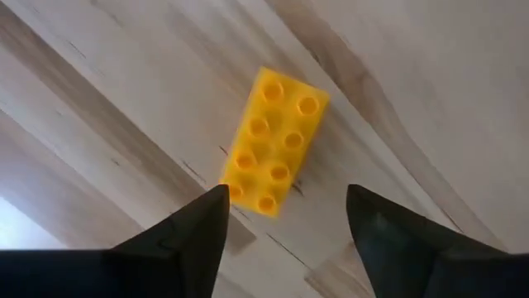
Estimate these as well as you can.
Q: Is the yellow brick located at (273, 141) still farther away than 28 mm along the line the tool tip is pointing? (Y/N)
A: N
